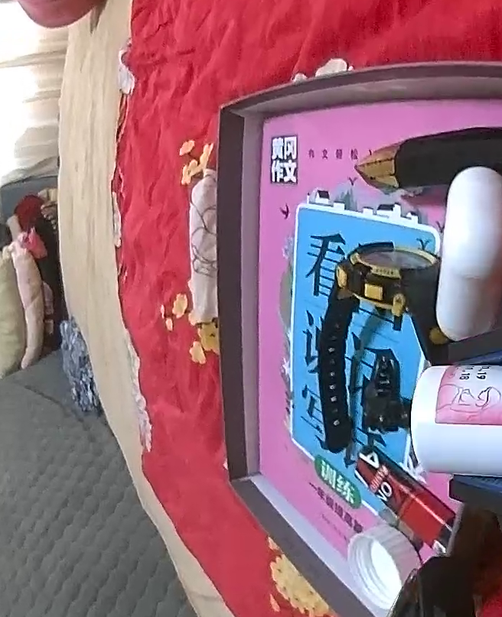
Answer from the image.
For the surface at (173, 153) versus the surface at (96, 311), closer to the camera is the surface at (173, 153).
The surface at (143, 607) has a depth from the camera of 81 centimeters.
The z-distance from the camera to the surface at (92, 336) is 125 centimeters.
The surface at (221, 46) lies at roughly 36 centimeters from the camera.
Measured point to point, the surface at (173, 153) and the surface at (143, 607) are 84 centimeters apart.
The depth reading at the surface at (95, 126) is 94 centimeters.
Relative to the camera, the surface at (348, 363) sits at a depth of 26 centimeters.
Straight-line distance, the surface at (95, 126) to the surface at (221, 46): 68 centimeters.
